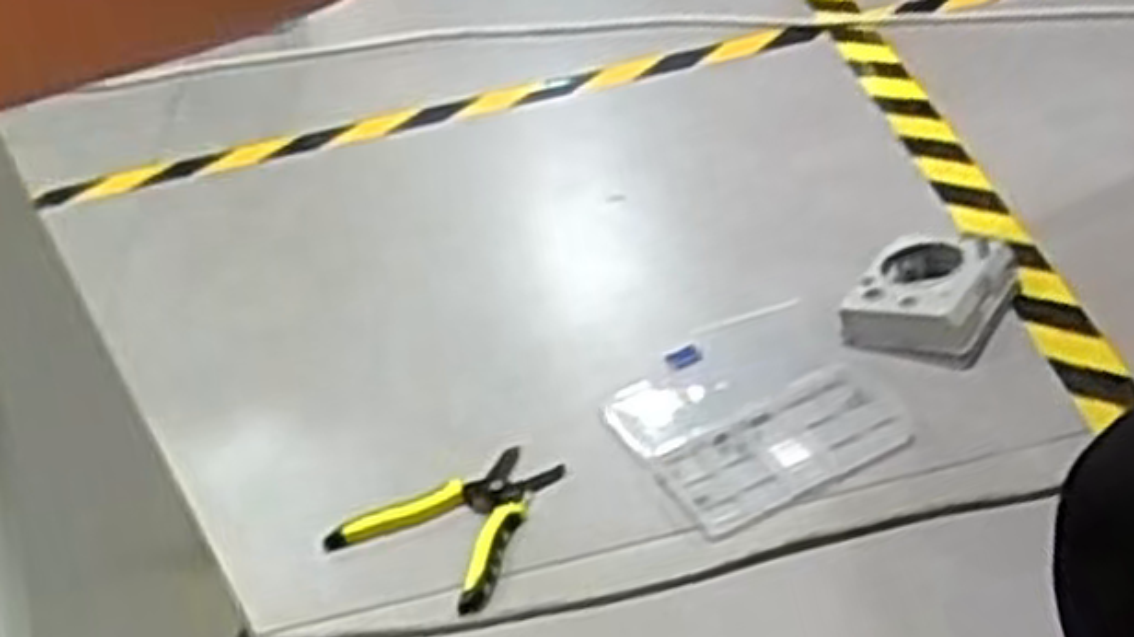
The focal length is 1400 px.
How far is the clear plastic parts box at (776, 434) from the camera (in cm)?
106.5
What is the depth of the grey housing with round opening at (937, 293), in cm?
111.3
